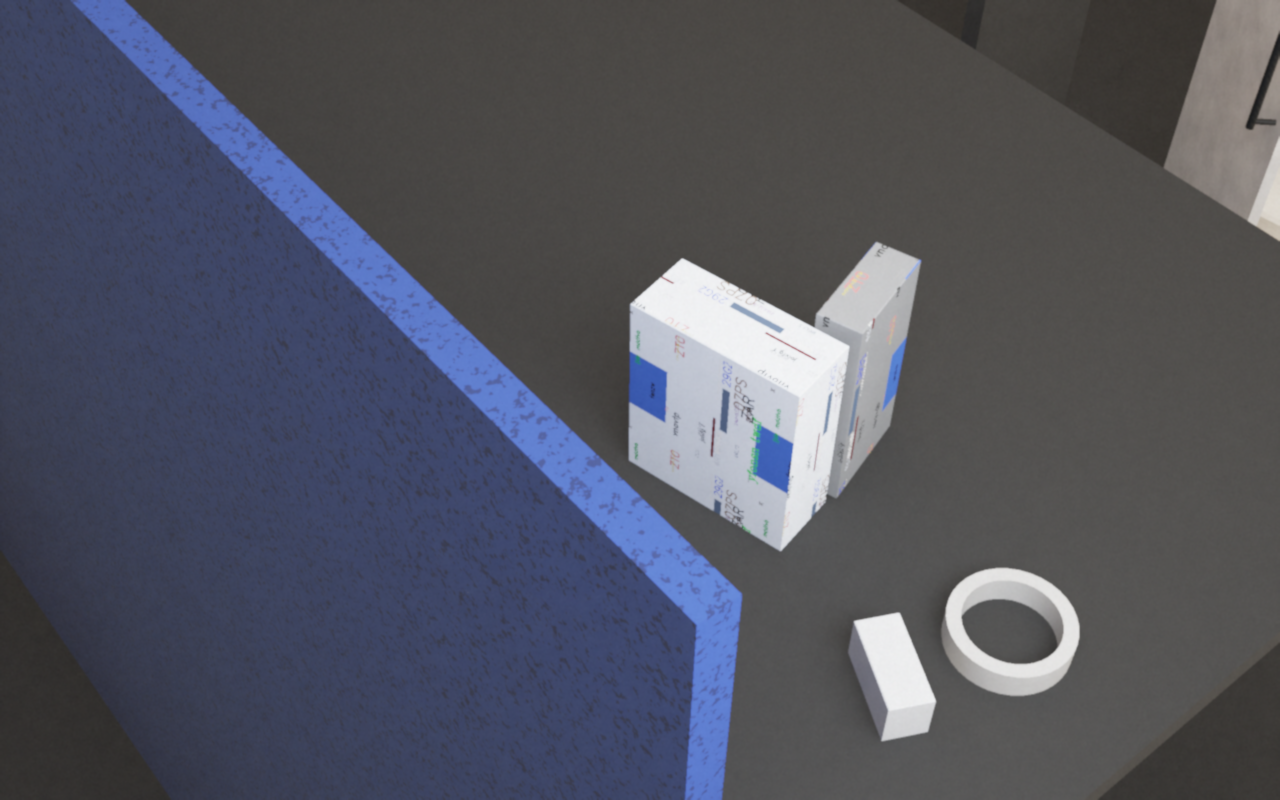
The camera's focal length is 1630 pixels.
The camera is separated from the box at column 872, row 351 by 122 centimetres.
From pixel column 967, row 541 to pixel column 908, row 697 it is 19 centimetres.
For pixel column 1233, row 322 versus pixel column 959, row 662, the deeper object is pixel column 1233, row 322.
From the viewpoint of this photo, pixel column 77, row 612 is 201 centimetres away.
